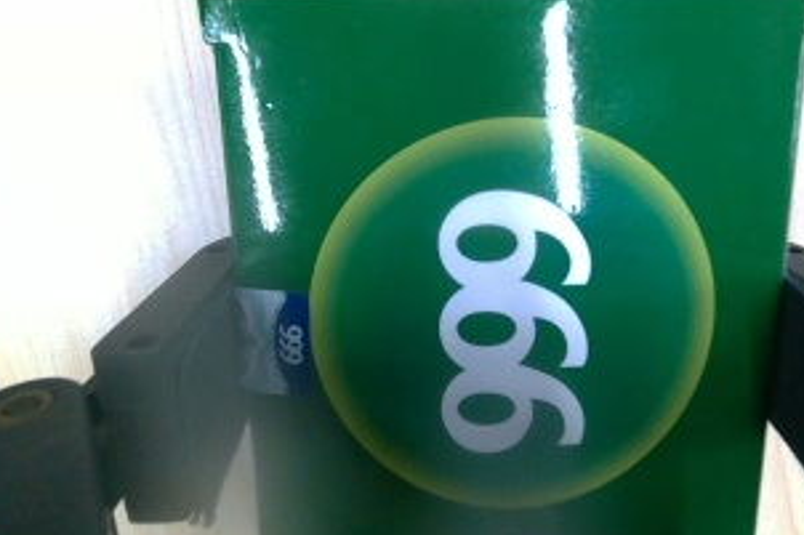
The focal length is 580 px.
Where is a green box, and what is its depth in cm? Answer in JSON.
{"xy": [509, 147], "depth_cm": 7.3}
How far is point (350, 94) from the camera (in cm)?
7.3
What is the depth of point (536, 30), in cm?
7.0
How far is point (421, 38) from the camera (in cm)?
7.1
